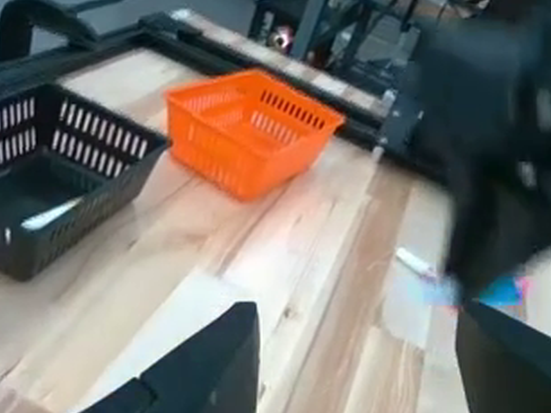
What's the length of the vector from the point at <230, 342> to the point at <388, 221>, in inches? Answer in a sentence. The vector from the point at <230, 342> to the point at <388, 221> has a length of 18.8 inches.
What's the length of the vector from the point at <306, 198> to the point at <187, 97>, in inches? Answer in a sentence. The vector from the point at <306, 198> to the point at <187, 97> has a length of 5.4 inches.
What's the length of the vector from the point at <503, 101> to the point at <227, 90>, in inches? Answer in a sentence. The vector from the point at <503, 101> to the point at <227, 90> has a length of 15.4 inches.
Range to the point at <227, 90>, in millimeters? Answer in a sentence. In camera coordinates, the point at <227, 90> has a depth of 573 millimeters.
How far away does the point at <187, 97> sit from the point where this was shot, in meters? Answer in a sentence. The z-distance from the camera to the point at <187, 97> is 0.520 meters.
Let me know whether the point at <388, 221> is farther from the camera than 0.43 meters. Yes.
